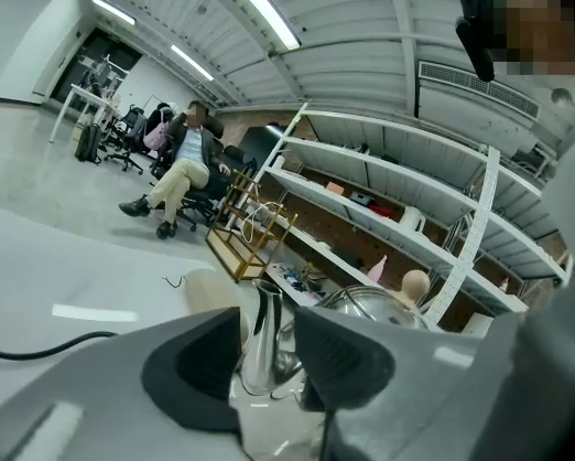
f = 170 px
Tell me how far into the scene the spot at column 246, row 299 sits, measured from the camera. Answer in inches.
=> Roughly 44.1in.
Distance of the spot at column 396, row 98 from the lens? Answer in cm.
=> Approximately 171.0cm.
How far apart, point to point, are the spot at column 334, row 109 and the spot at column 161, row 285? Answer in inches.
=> Roughly 116.3in.
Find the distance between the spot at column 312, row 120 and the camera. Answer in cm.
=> About 178.8cm from the camera.
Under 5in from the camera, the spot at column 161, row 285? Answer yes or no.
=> no
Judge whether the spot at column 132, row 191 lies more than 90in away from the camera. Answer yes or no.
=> no
